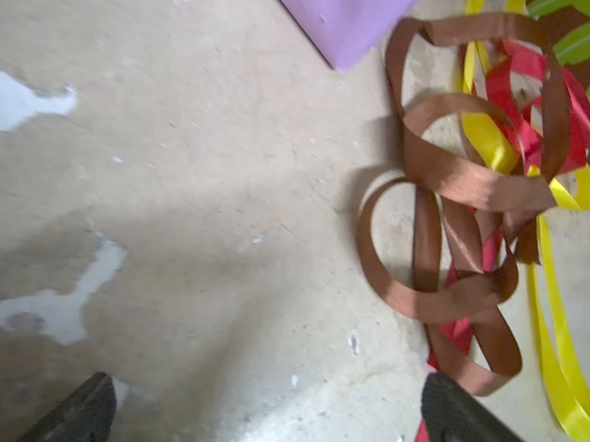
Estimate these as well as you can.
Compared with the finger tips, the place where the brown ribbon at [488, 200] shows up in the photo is higher.
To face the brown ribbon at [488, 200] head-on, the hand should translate 0.12 meters right and 0.01 meters up.
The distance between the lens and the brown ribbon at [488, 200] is 0.18 meters.
